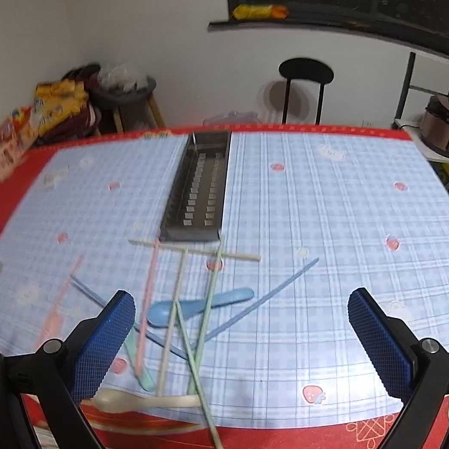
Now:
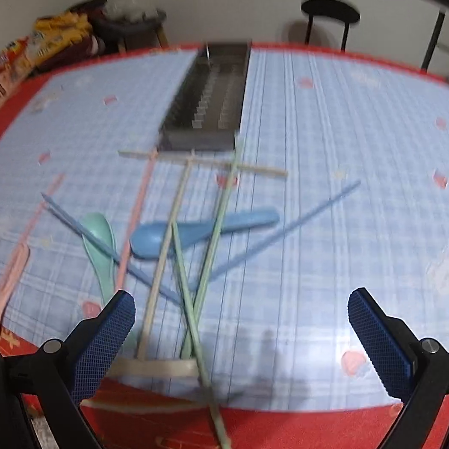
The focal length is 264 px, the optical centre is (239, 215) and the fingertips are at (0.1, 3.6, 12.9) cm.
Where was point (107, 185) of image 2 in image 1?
[122, 268]
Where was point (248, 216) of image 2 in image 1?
[231, 294]
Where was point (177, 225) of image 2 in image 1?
[179, 302]
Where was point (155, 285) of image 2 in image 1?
[167, 346]
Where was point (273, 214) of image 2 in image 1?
[249, 291]
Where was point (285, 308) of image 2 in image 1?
[259, 358]
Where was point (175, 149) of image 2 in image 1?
[174, 239]
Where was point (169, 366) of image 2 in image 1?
[178, 400]
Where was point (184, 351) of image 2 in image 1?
[190, 390]
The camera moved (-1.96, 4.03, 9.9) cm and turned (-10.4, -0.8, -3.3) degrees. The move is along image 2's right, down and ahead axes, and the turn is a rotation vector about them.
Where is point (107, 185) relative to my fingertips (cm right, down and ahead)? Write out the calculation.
Same point in image 1: (122, 268)
Lens distortion: too large to triangulate
Depth ≈ 30.5 cm
Right of the camera ≈ -16.7 cm
Down from the camera ≈ -3.8 cm
From the fingertips = (right, down, depth) - fingertips = (-16.7, -3.8, 30.5) - (0.1, 3.6, 12.9) = (-16.8, -7.4, 17.6) cm
Would closing now pinch that exact spot? no
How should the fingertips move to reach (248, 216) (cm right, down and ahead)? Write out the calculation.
Same point in image 1: (231, 294)
Lens distortion: too large to triangulate
Depth ≈ 25.3 cm
Right of the camera = (x - centre x) · depth / focal length = (248 - 239) · 25.3 / 264 = 0.9 cm
Down from the camera = (y - centre y) · depth / focal length = (216 - 215) · 25.3 / 264 = 0.1 cm
From the fingertips = (right, down, depth) - fingertips = (0.9, 0.1, 25.3) - (0.1, 3.6, 12.9) = (0.8, -3.5, 12.4) cm
Would closing now pinch that exact spot? no
